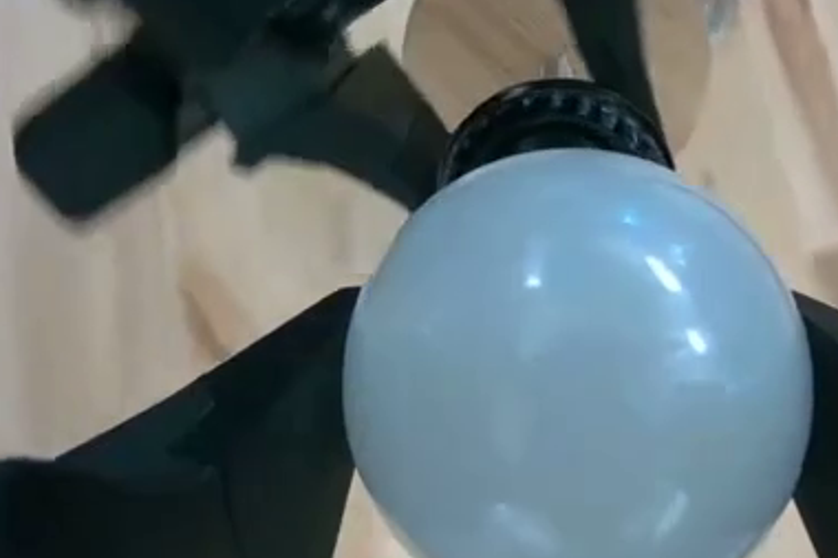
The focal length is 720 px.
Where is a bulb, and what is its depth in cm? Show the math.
Location: (581, 373)
Edges: (345, 370), (810, 370)
Size in pixels = 810 - 345 = 465 px
True size ≈ 5.4 cm
Depth = focal length * true size / size in pixels = 720 * 5.4 / 465 = 8.4 cm
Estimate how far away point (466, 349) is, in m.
0.08
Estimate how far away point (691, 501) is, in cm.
8.0
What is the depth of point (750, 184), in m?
0.45
